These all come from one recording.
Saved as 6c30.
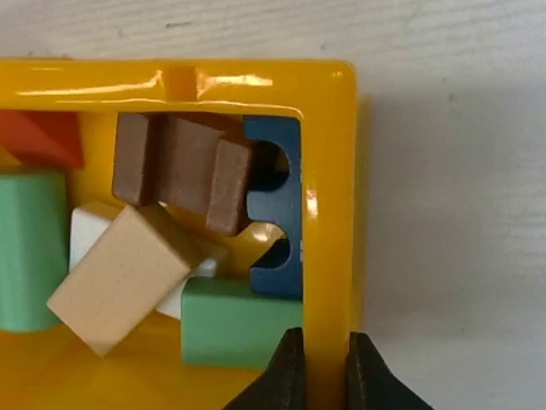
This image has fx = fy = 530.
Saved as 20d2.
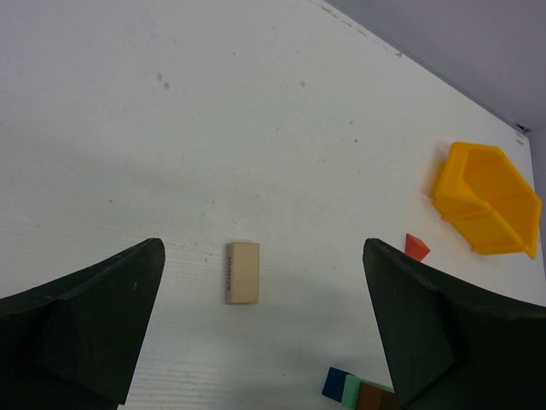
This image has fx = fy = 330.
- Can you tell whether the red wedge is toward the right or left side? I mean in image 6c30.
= left
